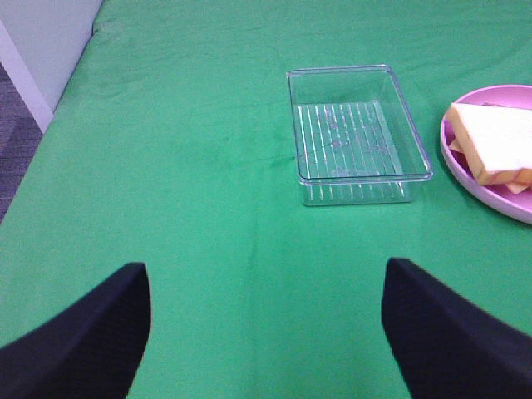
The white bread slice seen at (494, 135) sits 40.4 cm from the gripper's fingertips.
